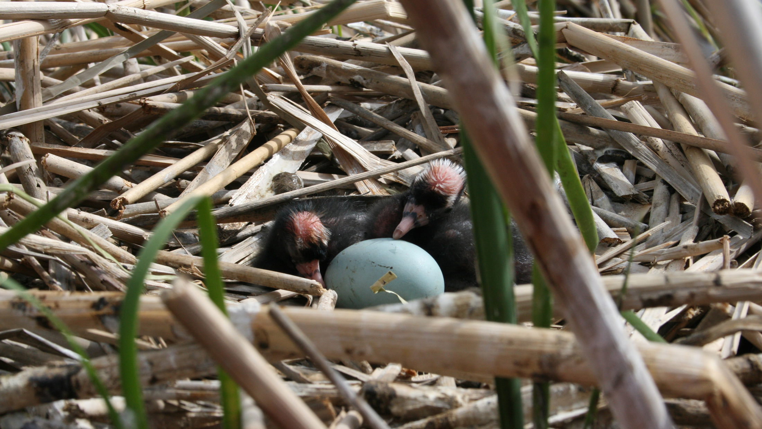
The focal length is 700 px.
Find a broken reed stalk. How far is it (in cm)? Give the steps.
Position in the image: (649, 65)
Endpoints: (561, 29), (753, 115)
Size in the image = √((753 - 561)² + (115 - 29)²) = 210 px
Actual size ≈ 10.3 cm
Distance from the camera = focal length · actual size / size in the image = 700 · 10.3 / 210 = 34.3 cm
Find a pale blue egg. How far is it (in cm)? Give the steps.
Position in the image: (375, 266)
Endpoints: (325, 277), (441, 270)
Size in the image = √((441 - 325)² + (277 - 270)²) = 116 px
Actual size ≈ 4.9 cm
Distance from the camera = focal length · actual size / size in the image = 700 · 4.9 / 116 = 29.6 cm
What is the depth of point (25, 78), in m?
0.33
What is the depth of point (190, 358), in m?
0.17
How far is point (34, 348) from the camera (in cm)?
21.4
